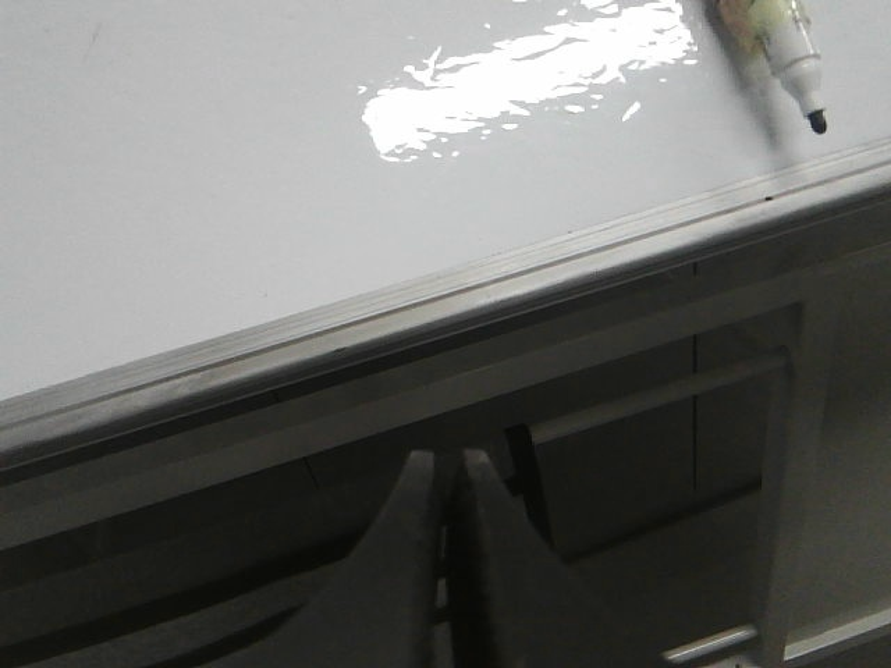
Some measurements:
Question: how much do we shift the wrist sideways to center the fingers on the black-tipped marker near (x=817, y=118)
Answer in centimeters. Count right as positive.
Answer: 14

Question: In the tool frame, what's the up-or-down component of the offset to the black-tipped marker near (x=817, y=118) from the tool axis? Answer in centimeters. Use signs: + is down.
Answer: -5

Question: what is distance of the black-tipped marker near (x=817, y=118) to the camera
Answer in centimeters.
Answer: 25

